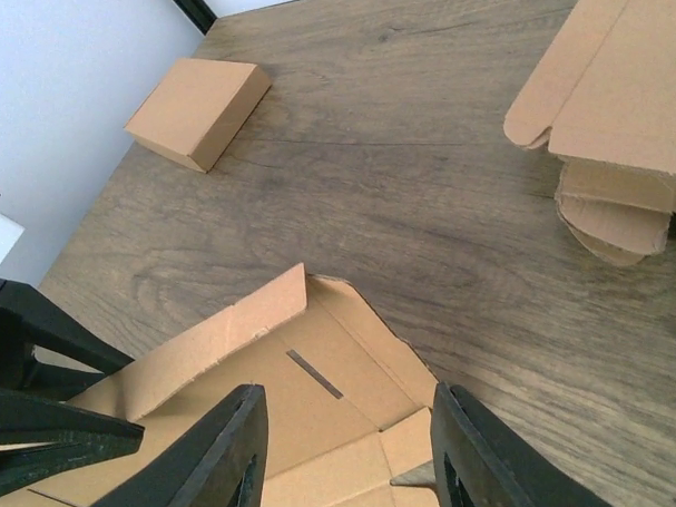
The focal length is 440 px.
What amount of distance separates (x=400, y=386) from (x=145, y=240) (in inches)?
15.07

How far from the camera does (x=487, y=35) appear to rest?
0.375 m

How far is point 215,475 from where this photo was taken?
6.8 centimetres

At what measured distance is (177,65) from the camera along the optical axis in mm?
612

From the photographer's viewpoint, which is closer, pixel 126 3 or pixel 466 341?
pixel 466 341

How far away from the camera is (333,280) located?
0.558ft

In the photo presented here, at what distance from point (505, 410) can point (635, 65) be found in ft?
0.721

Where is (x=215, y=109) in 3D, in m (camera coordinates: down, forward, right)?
(-0.163, 0.494, -0.139)

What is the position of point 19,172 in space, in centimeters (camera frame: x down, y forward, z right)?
(-11.3, 60.3, -44.3)

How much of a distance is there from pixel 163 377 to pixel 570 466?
0.199 metres

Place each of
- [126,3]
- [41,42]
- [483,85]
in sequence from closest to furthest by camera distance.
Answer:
[483,85] < [41,42] < [126,3]

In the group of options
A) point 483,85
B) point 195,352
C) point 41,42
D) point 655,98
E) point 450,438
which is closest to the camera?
point 450,438

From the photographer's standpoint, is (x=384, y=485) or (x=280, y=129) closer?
(x=384, y=485)

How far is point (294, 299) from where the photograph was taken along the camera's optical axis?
0.169 m

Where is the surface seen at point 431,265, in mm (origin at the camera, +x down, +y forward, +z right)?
(8, 299, 64)

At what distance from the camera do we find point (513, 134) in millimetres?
276

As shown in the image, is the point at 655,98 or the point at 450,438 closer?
the point at 450,438

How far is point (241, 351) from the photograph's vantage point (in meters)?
0.203

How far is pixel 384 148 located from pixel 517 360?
0.209 metres

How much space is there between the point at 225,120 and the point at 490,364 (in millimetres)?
389

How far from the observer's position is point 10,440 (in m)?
0.163

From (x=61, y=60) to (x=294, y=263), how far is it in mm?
519

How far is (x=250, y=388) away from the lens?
0.092 metres
